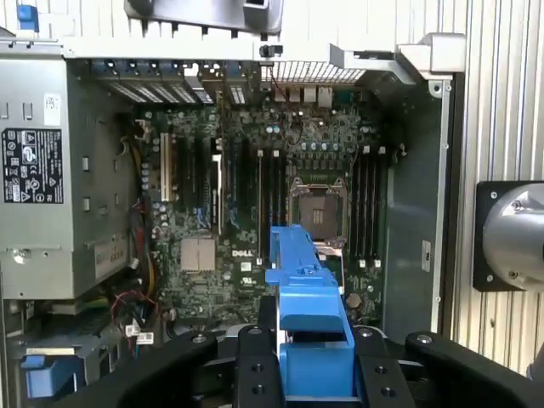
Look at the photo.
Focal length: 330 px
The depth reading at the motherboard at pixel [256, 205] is 44 centimeters.
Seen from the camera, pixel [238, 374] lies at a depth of 8 centimeters.
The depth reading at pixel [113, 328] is 37 centimeters.
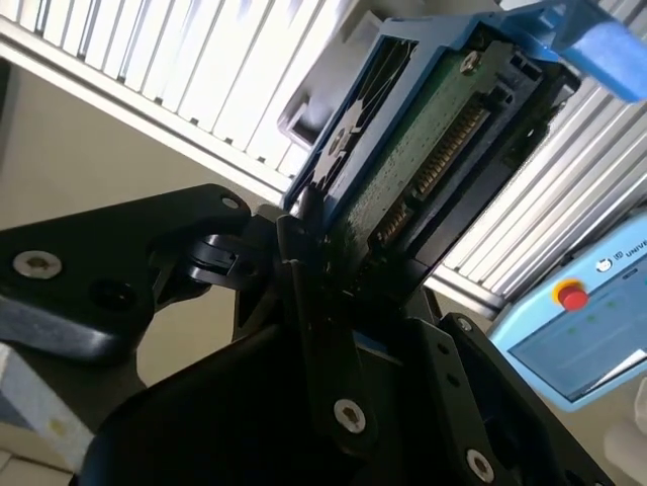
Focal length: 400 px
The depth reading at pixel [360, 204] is 12 centimeters.
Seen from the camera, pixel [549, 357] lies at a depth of 53 centimeters.
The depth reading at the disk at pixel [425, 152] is 10 centimeters.
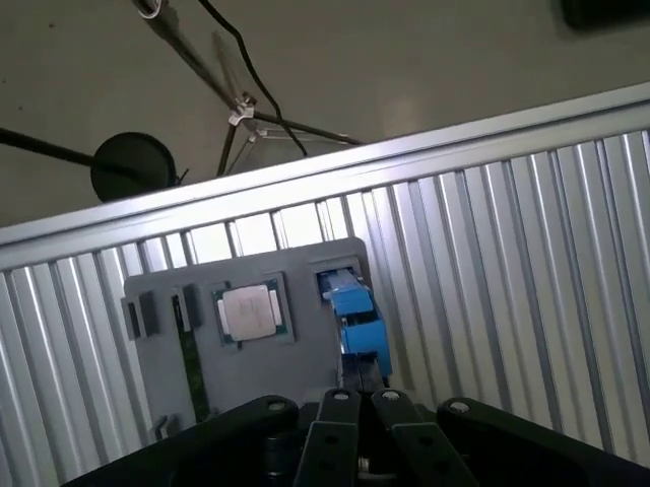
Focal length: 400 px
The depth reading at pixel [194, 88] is 116 centimeters.
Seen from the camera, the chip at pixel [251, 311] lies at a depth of 32 centimeters.
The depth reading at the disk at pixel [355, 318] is 18 centimeters.
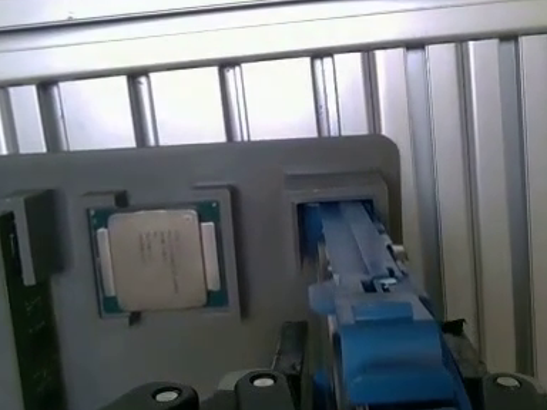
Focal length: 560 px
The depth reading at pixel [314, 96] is 24 centimeters.
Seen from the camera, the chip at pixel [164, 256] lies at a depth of 24 centimeters.
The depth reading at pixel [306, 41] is 23 centimeters.
